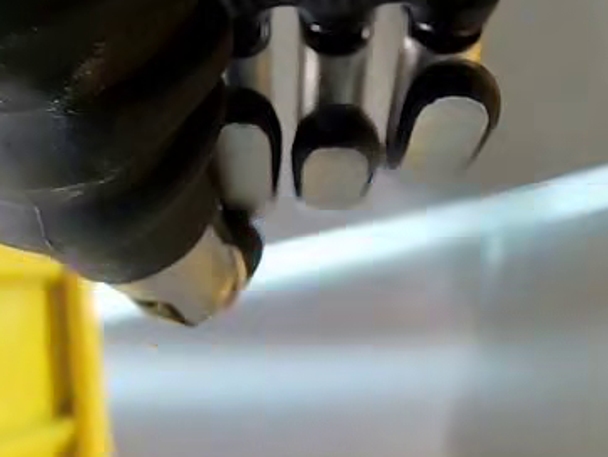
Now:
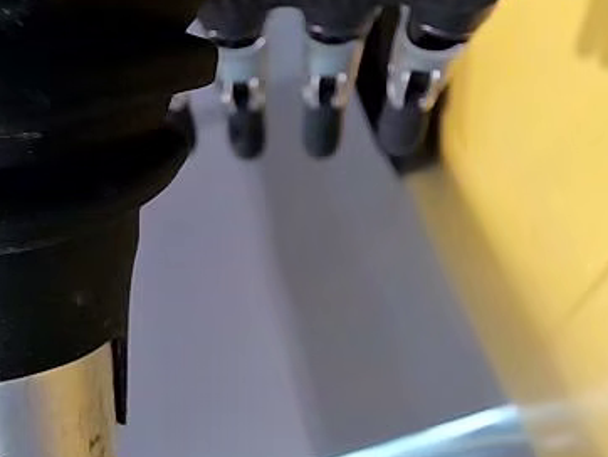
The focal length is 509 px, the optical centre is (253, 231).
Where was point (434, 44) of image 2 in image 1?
on the gripper
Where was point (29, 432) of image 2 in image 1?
moved
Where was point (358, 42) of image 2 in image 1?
on the gripper
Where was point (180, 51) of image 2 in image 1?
on the gripper
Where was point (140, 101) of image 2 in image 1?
on the gripper
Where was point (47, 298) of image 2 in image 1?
on the gripper
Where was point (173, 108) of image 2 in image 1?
on the gripper
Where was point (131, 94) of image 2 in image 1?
on the gripper
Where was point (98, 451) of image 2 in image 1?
on the gripper
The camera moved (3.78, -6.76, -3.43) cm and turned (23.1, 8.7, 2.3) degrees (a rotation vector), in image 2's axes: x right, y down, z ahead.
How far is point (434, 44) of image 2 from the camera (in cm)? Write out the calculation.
Same point in image 1: it moves with the camera, so can't triangulate
Estimated depth ≈ 14.6 cm
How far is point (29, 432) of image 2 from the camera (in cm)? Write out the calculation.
Same point in image 1: it moved, so can't triangulate
Estimated depth ≈ 7.4 cm
